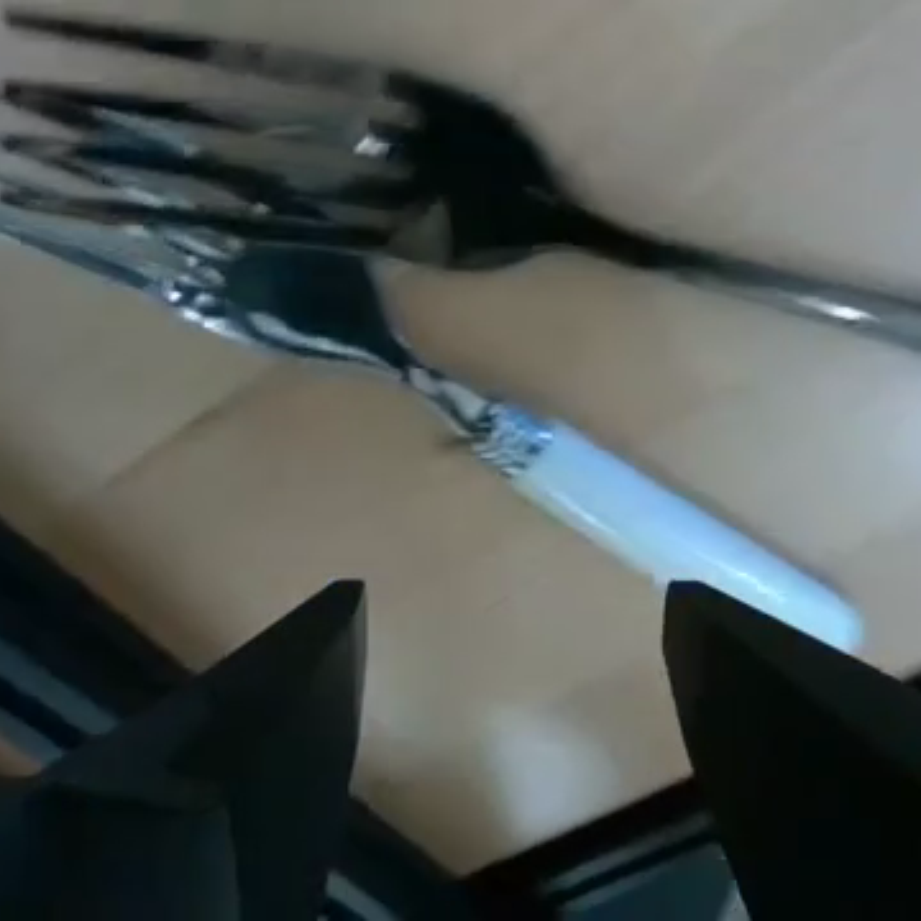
On which side, left or right, of the fingers is the all-metal dark fork?
Answer:
Confirmed: left.
What up/down adjustment of the end effector, in its own frame, centers it on the all-metal dark fork? Answer in centimeters.
Answer:
5.5 centimetres up.
How far ahead, along the approach direction, is the all-metal dark fork from the gripper fingers? Answer in centimeters.
Answer:
It's 2.4 centimetres.
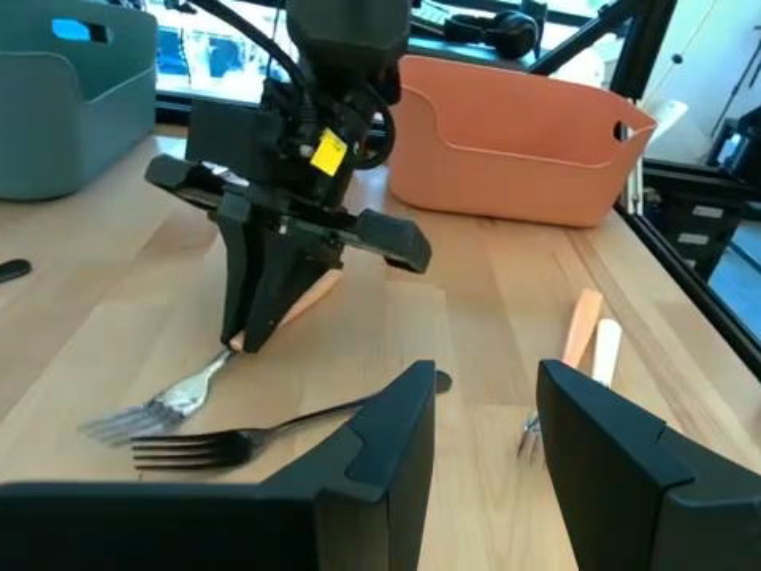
On which side, left or right, of the fingers is the dark fork?
Answer:
Confirmed: left.
What up/down adjustment of the end effector, in its own frame, centers it on the dark fork? Answer in centimeters.
Answer:
10.3 centimetres down.
How far ahead, along the approach direction, is the dark fork from the gripper fingers? Answer in centimeters.
Answer:
It's 11.1 centimetres.
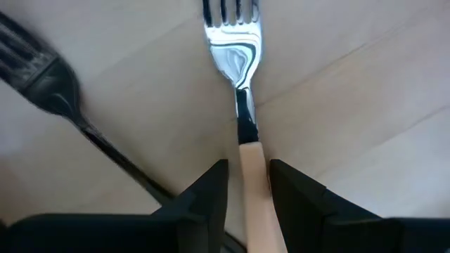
On which side, left or right, of the fingers is the dark fork at column 36, row 72?
Answer:
Confirmed: left.
What up/down adjustment of the end effector, in its own frame, centers it on the dark fork at column 36, row 72? Answer in centimeters.
Answer:
4.6 centimetres up.
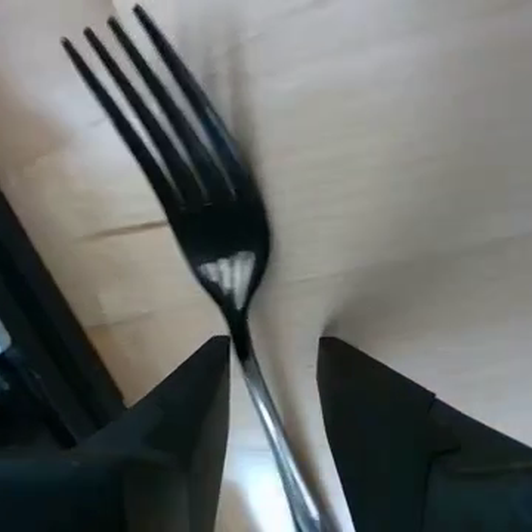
On which side, left or right, of the fingers is the small dark metal fork?
Answer:
Confirmed: left.
What up/down adjustment of the end effector, in its own frame, centers it on the small dark metal fork? Answer in centimeters.
Answer:
3.8 centimetres up.
